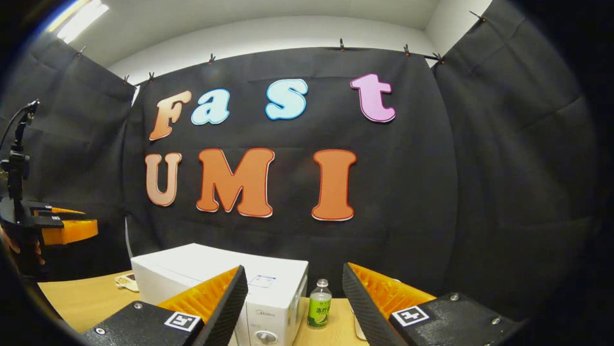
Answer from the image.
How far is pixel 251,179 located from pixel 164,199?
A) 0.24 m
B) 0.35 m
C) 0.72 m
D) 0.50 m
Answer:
D)
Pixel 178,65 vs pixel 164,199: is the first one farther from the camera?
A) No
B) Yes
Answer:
B)
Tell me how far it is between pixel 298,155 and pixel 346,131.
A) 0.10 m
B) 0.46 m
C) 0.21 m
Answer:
C)
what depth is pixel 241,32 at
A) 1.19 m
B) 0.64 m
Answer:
A)
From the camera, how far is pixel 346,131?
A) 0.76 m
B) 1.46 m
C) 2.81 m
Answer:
A)
